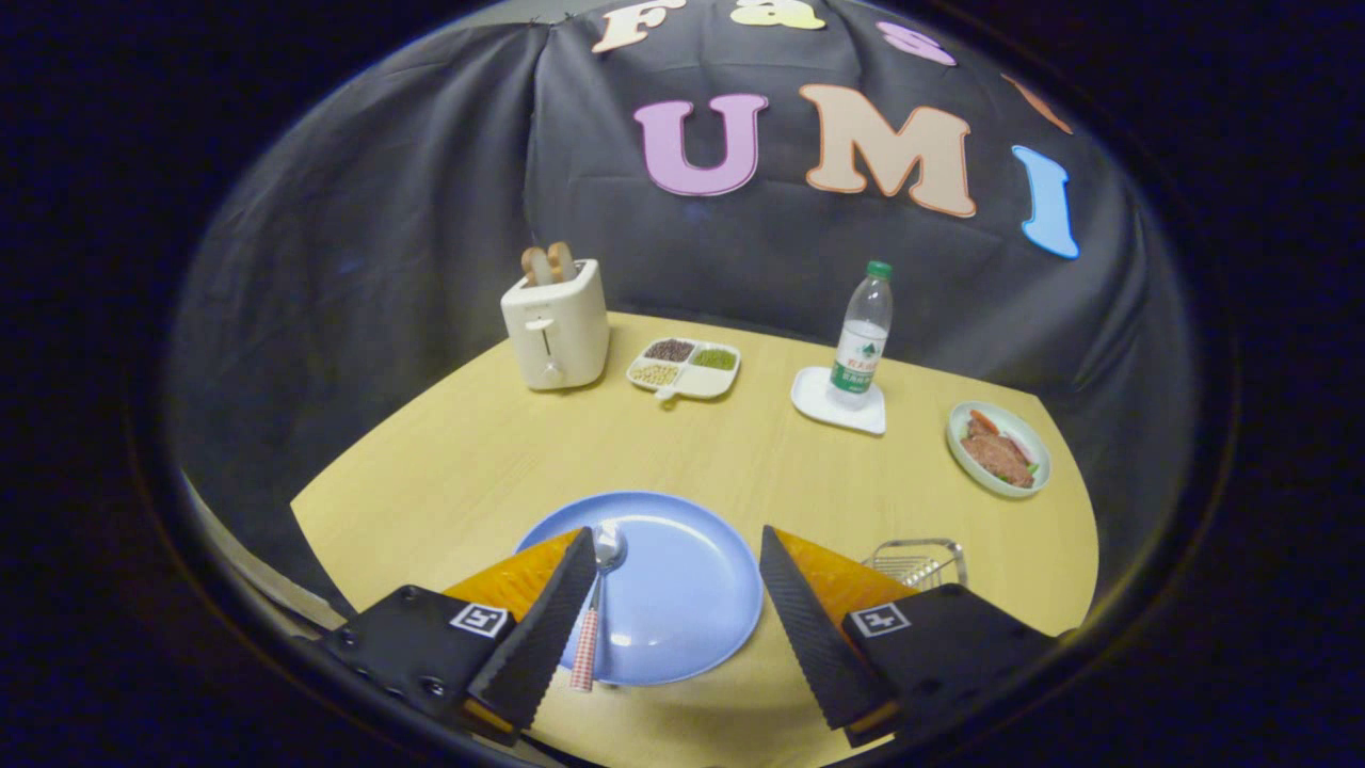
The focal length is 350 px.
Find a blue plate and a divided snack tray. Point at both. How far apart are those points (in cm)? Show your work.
Blue plate: at (679, 606), depth ≈ 23.6 cm
Divided snack tray: at (675, 377), depth ≈ 52.1 cm
Gap in the image plane ≈ 23.0 cm
Depth gap = 52.1 - 23.6 = 28.5 cm
Distance = sqrt(gap in the image plane^2 + depth gap^2) = sqrt(23.0^2 + 28.5^2) = 36.6 cm
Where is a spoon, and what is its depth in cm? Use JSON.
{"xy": [609, 540], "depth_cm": 28.6}
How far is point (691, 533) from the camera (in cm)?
29.8
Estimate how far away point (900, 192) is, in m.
0.43
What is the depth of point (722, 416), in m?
0.46
